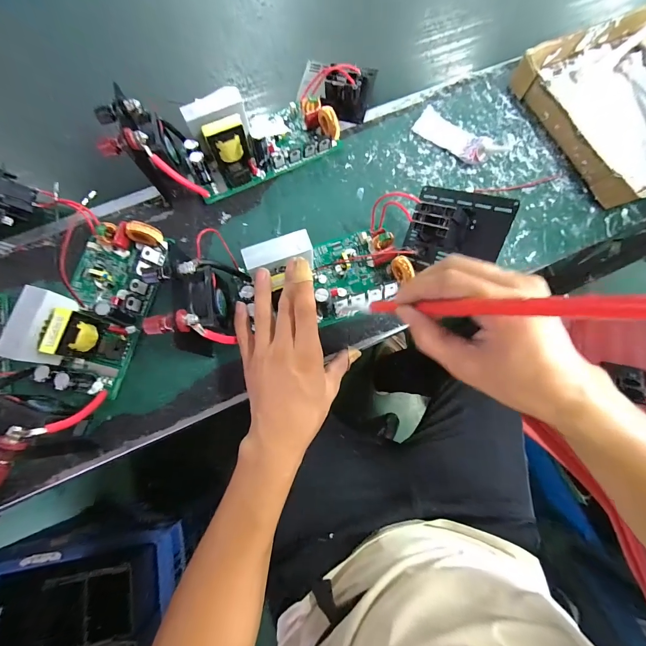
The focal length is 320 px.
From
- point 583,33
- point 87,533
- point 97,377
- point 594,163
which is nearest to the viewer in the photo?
point 97,377

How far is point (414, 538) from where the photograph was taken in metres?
0.376

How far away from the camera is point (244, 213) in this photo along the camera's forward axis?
39.1 centimetres

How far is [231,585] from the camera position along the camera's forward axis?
0.821ft

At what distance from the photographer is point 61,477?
0.330 metres

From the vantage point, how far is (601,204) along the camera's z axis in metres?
0.397

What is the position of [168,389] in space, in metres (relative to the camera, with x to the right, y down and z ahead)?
(-0.165, 0.071, 0.340)

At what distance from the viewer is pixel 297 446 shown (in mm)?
277

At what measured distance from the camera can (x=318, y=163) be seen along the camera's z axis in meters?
0.405

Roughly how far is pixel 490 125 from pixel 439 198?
19.2cm

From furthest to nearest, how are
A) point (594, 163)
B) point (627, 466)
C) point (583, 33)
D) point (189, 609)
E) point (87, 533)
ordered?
point (87, 533) → point (583, 33) → point (594, 163) → point (189, 609) → point (627, 466)

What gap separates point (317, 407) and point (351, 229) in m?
0.219

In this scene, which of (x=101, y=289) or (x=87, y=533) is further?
(x=87, y=533)

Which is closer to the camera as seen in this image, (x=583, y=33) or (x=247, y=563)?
(x=247, y=563)

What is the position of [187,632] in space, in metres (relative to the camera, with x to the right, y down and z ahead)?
(-0.106, 0.242, 0.248)

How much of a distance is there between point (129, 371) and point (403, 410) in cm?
85.8

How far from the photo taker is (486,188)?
1.330 feet

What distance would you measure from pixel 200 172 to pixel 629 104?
602 millimetres

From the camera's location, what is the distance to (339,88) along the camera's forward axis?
1.345 ft

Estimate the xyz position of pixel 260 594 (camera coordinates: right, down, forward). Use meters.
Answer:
(-0.055, 0.239, 0.280)

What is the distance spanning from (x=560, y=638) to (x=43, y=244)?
2.138 feet

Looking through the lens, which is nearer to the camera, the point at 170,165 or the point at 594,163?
the point at 170,165

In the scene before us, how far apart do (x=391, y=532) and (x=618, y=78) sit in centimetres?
70.0
